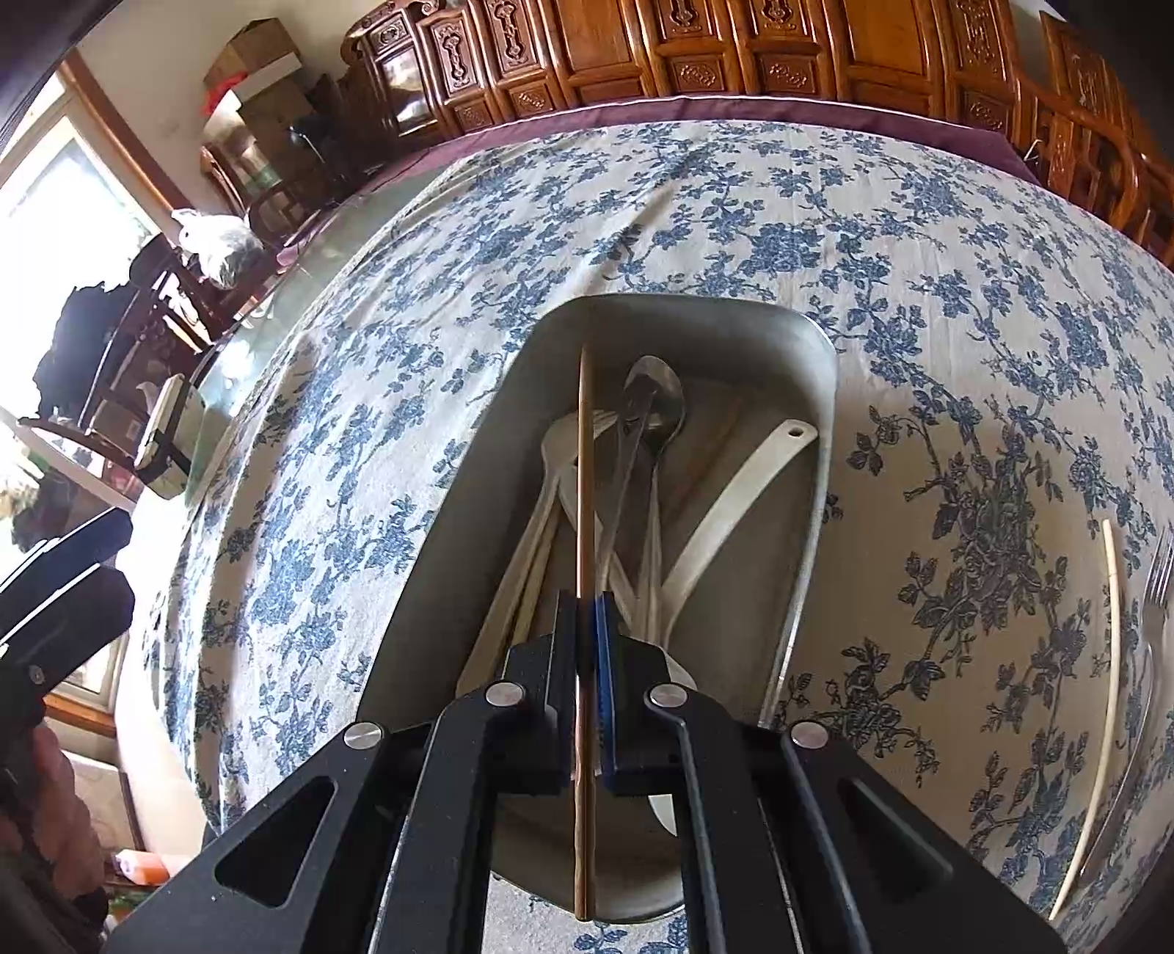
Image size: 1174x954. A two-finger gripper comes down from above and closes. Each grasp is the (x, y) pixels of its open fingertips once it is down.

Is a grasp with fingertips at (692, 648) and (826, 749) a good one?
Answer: Yes

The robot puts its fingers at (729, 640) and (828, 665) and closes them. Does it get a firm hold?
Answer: Yes

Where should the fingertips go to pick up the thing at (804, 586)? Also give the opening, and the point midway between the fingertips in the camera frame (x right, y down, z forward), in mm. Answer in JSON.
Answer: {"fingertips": [[743, 636], [818, 652]], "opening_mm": 25, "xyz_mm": [62, 47, 127]}

